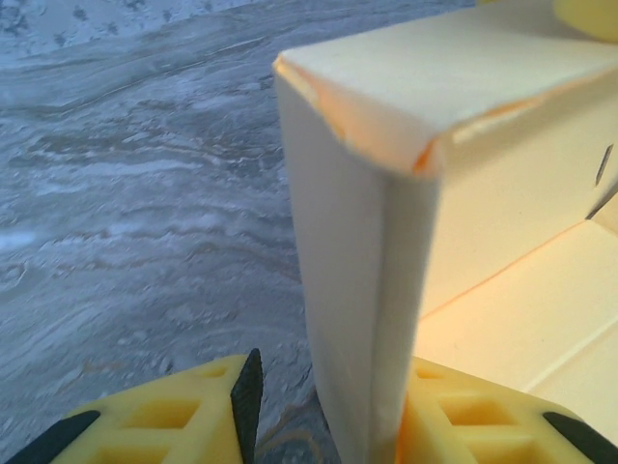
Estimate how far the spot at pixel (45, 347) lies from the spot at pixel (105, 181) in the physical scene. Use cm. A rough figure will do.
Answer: 10
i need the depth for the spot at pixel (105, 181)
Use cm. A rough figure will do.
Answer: 21
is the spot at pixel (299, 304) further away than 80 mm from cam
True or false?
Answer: True
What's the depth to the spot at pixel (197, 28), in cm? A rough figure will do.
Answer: 39
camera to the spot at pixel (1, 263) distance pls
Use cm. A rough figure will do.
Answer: 17
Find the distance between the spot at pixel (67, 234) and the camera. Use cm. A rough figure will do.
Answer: 18
